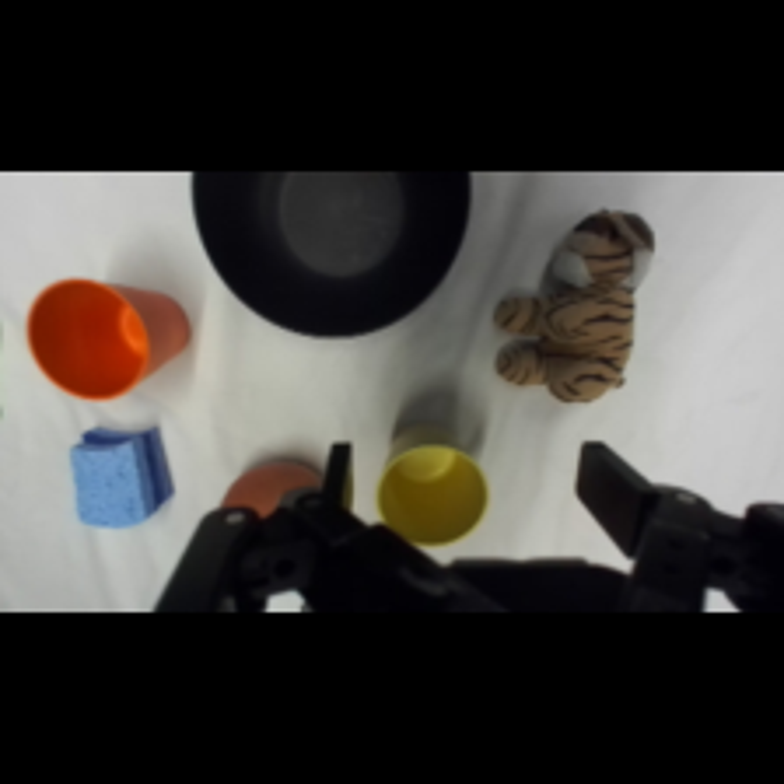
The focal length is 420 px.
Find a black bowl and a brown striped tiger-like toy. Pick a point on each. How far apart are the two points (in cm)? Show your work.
Black bowl: pixel (323, 253), depth: about 33.0 cm
Brown striped tiger-like toy: pixel (582, 330), depth: about 28.2 cm
Difference in the image plane: about 19.2 cm
Depth difference = 33.0 - 28.2 = 4.8 cm
Distance = sqrt(difference in the image plane^2 + depth difference^2) = sqrt(19.2^2 + 4.8^2) = 19.8 cm
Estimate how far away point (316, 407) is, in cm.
36.6
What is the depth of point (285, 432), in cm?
37.2
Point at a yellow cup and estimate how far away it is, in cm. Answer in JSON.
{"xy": [432, 495], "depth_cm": 35.5}
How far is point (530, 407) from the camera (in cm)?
36.1
